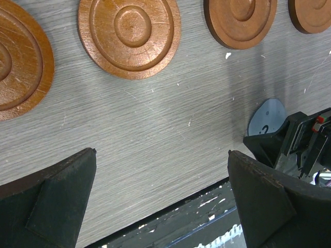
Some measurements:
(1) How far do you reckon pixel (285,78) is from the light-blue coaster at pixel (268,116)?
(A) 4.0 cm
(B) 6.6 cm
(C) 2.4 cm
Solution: (B) 6.6 cm
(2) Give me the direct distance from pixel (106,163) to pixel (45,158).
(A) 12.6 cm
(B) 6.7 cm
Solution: (B) 6.7 cm
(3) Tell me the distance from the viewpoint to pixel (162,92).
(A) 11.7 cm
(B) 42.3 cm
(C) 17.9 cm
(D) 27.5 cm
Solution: (D) 27.5 cm
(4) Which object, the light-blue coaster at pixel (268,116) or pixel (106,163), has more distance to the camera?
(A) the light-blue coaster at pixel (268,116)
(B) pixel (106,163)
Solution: (A) the light-blue coaster at pixel (268,116)
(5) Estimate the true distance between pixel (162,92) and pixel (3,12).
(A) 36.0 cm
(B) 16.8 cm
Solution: (B) 16.8 cm
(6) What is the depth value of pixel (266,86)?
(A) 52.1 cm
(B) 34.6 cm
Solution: (B) 34.6 cm
